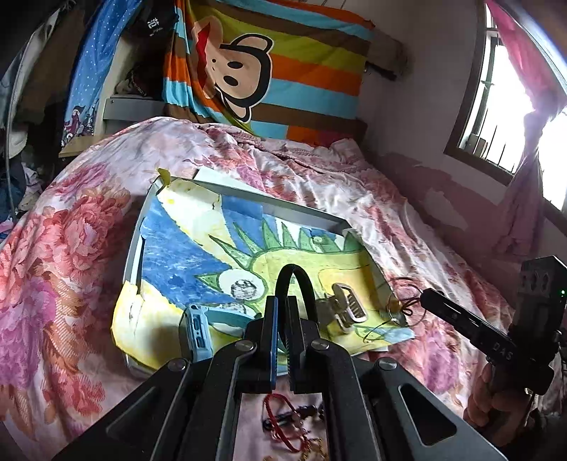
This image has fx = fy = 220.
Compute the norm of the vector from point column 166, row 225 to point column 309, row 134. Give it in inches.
About 60.0 inches
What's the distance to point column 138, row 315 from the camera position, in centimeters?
About 14.1 centimeters
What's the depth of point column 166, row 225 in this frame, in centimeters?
About 23.6 centimeters
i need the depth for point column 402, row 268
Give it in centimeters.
About 47.4 centimeters
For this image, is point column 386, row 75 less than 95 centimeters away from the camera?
No
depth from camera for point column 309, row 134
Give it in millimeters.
About 1471 millimeters
